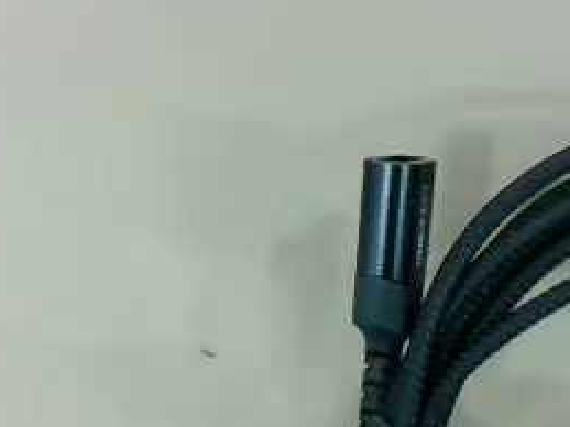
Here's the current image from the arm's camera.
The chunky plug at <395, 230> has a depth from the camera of 5.1 inches.
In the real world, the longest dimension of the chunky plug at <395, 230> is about 1.3 inches.
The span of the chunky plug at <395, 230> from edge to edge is 0.5 inches.
